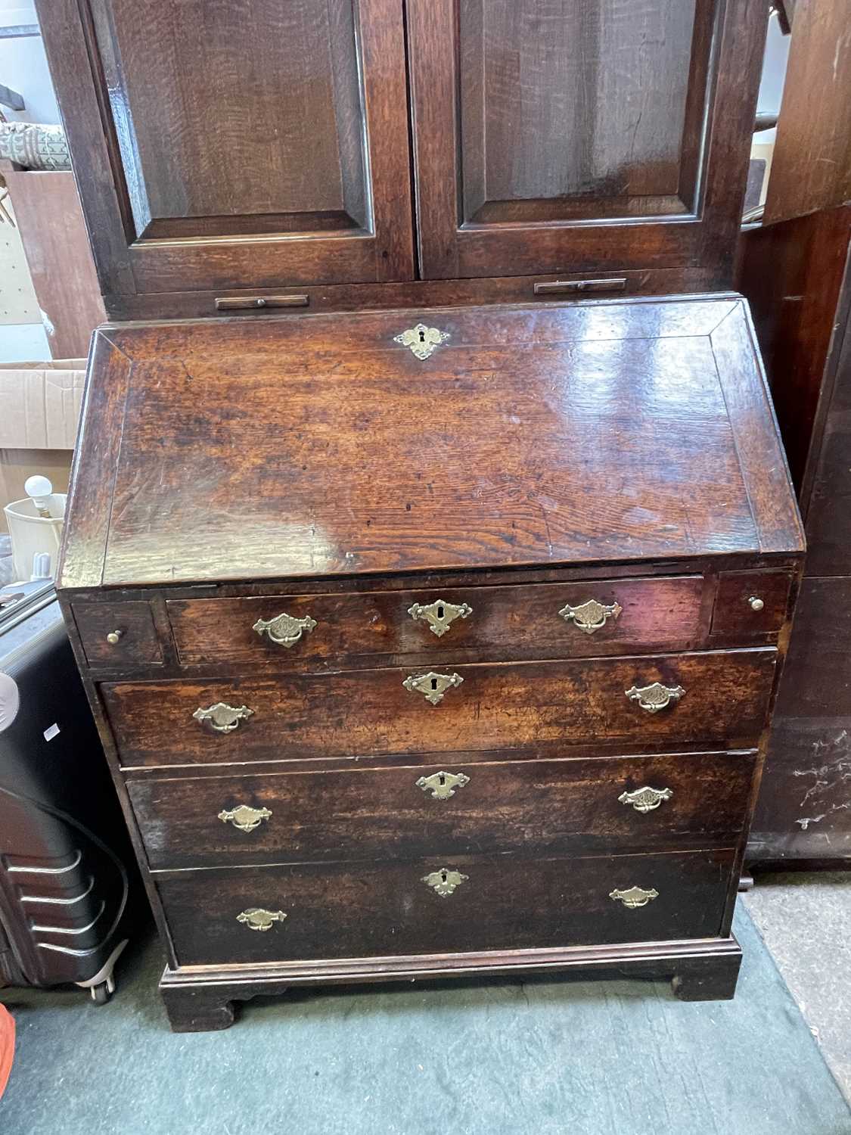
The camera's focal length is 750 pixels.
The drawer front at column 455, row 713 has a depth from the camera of one hundred one centimetres.
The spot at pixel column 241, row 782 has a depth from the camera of one hundred four centimetres.
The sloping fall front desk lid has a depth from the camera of ninety-nine centimetres.
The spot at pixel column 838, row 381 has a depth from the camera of one hundred seven centimetres.
